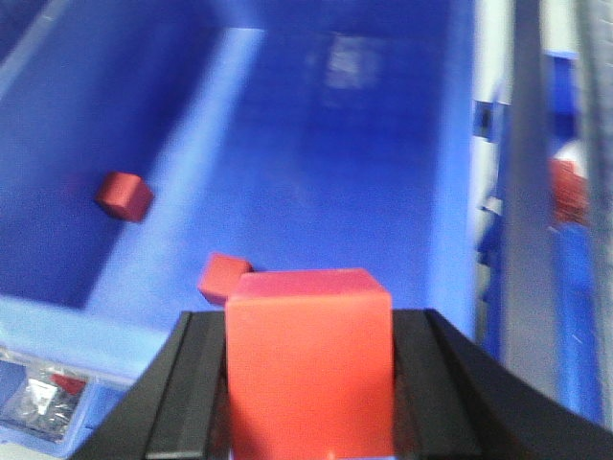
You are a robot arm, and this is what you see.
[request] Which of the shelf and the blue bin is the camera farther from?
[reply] shelf
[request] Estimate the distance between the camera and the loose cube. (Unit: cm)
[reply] 44.7
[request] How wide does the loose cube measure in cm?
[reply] 4.7
